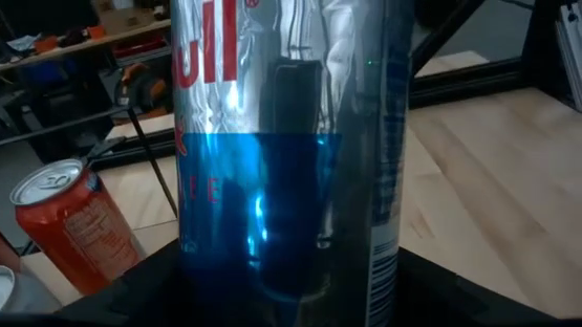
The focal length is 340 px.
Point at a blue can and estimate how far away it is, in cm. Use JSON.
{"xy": [282, 68], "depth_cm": 6.2}
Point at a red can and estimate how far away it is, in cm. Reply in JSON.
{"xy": [70, 218], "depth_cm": 23.8}
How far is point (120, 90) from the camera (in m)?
2.041
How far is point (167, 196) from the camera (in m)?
0.450
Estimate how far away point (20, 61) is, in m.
2.387
